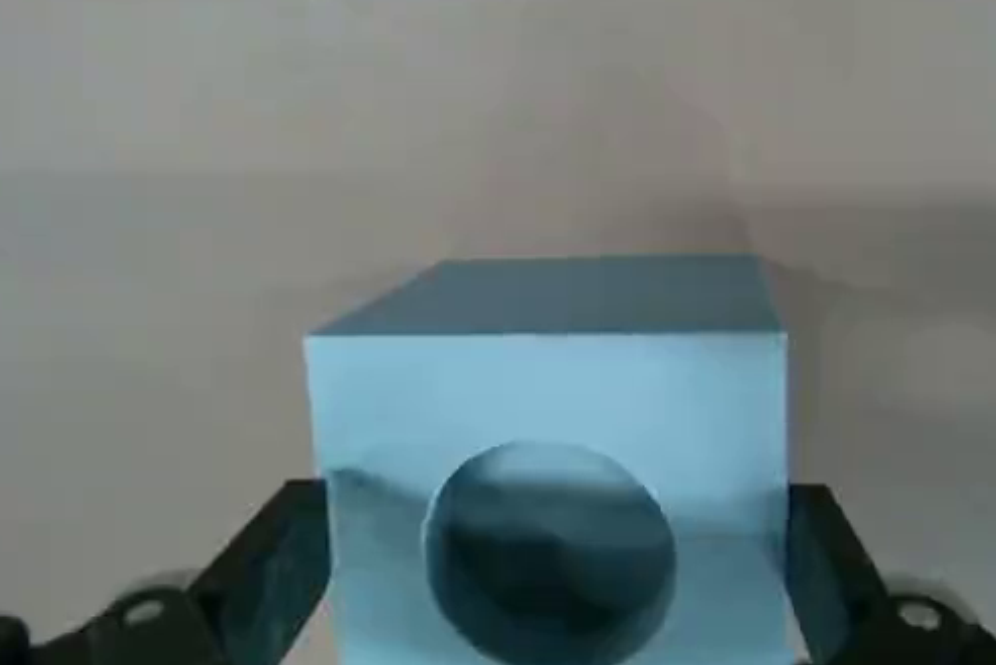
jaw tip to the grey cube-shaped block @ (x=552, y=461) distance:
0.7 centimeters.
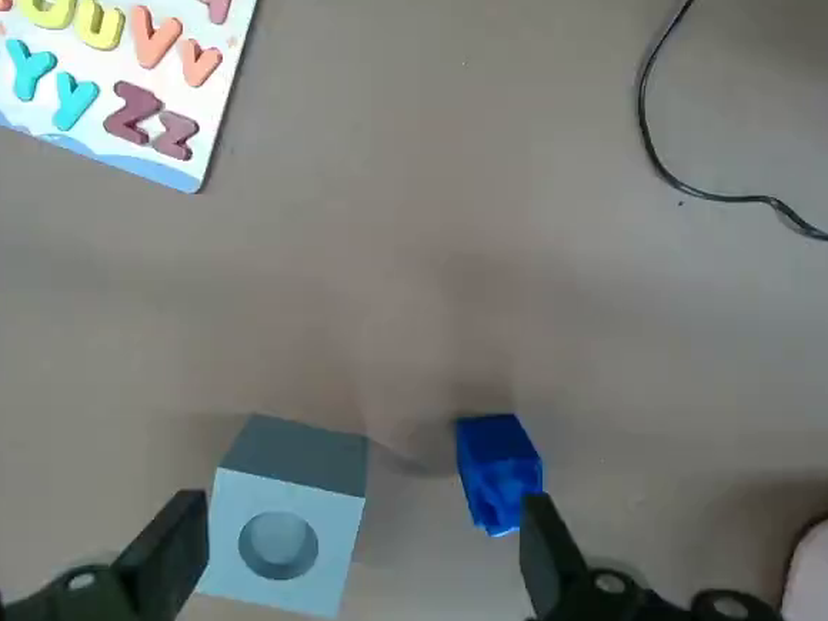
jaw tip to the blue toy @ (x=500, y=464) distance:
20.6 centimeters.
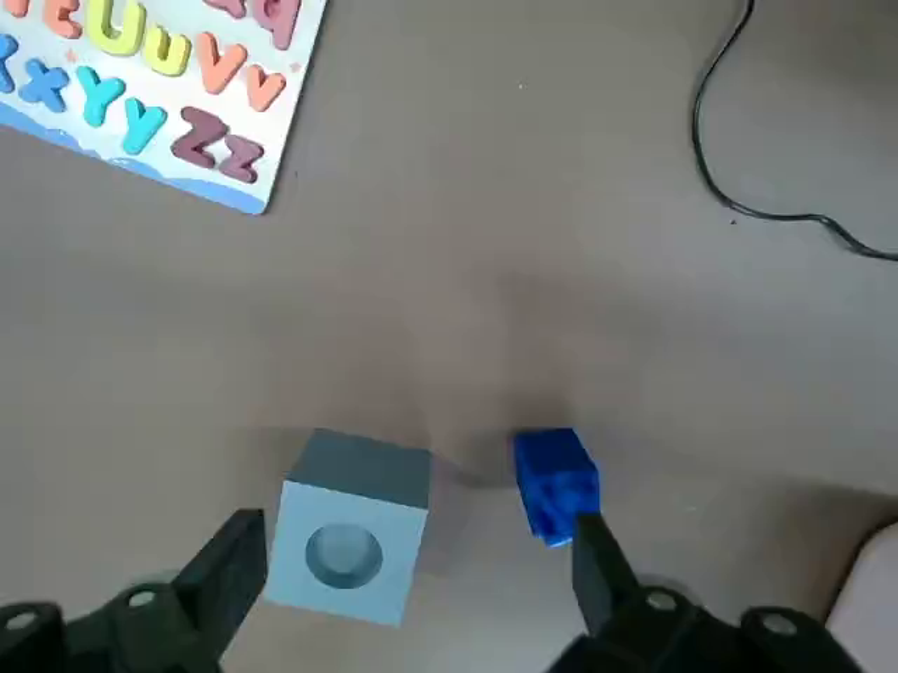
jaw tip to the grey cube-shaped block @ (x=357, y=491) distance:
19.3 centimeters.
